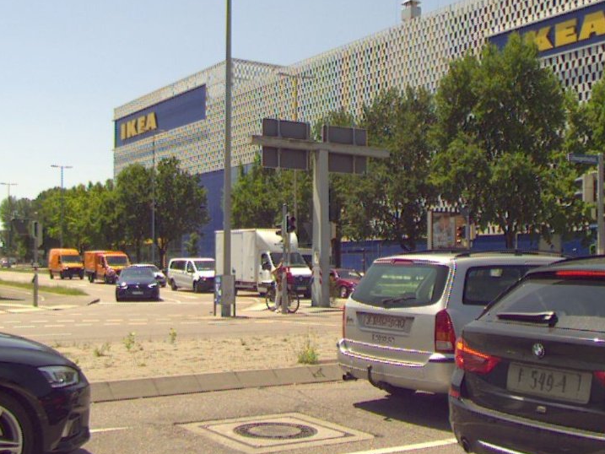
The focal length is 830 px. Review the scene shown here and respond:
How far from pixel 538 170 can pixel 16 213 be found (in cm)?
4091

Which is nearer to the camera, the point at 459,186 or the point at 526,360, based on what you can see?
the point at 526,360

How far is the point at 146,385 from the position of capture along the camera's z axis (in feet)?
27.5

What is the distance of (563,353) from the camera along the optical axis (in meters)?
4.43

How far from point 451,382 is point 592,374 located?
0.87 meters

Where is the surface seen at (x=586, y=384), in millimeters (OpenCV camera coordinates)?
(1428, 765, 4278)

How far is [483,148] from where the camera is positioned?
68.7 meters

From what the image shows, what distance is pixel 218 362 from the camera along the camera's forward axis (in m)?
9.37

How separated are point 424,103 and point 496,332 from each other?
74.7 metres

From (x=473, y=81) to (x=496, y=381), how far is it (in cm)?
6460

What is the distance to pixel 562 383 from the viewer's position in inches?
172

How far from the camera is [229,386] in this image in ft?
28.4

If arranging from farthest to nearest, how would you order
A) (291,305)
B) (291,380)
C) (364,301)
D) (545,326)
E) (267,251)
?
(267,251) > (291,305) > (291,380) > (364,301) > (545,326)

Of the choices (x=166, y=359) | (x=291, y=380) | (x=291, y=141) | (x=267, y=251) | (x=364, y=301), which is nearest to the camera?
(x=364, y=301)

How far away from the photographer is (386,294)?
7.63 m

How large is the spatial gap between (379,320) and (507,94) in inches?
2395

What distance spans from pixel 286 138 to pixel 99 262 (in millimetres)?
33146

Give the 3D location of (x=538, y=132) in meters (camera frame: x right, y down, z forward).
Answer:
(18.34, -7.06, 66.38)

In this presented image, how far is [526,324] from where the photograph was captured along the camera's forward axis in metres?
4.63

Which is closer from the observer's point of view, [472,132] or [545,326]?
[545,326]

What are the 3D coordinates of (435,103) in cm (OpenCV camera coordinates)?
(1109, -1001, 7117)

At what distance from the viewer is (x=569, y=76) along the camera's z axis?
79.2 meters

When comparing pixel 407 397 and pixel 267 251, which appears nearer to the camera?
pixel 407 397
